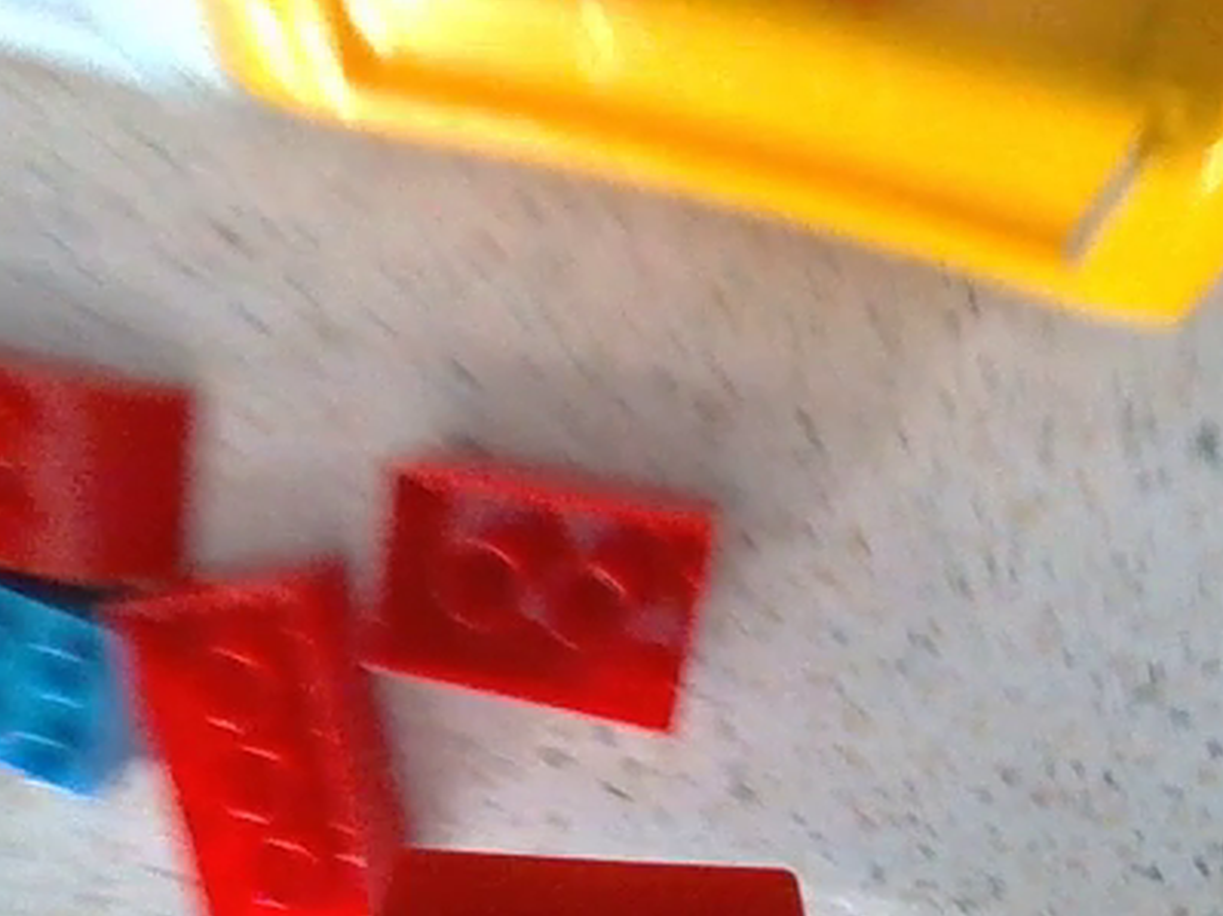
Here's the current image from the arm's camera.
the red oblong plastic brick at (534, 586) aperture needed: 45 millimetres
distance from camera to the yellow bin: 124 millimetres
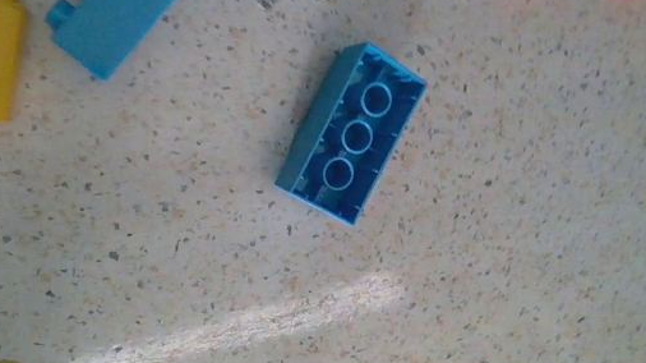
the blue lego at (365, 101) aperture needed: 36 millimetres
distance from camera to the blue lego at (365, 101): 198 millimetres
